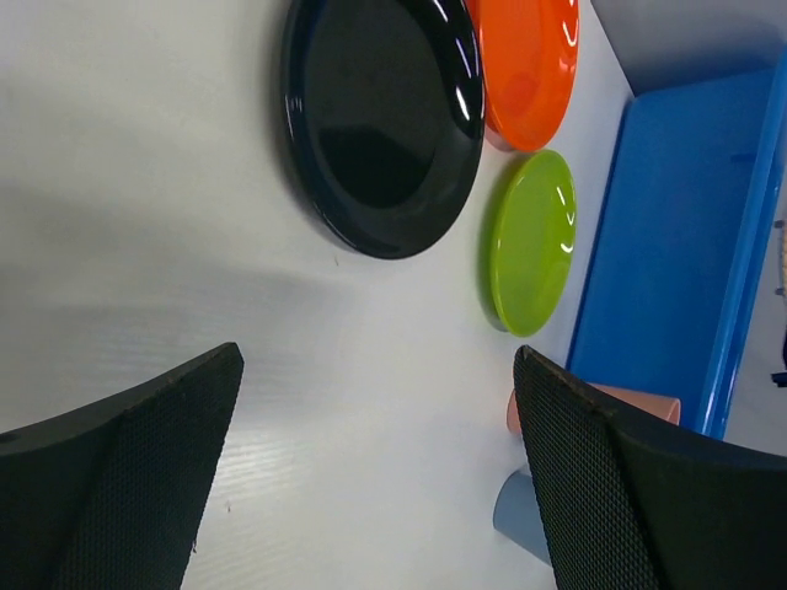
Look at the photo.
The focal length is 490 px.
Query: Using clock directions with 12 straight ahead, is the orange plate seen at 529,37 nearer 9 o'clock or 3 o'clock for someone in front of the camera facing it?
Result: 9 o'clock
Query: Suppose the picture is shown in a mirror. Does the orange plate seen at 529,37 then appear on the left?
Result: yes
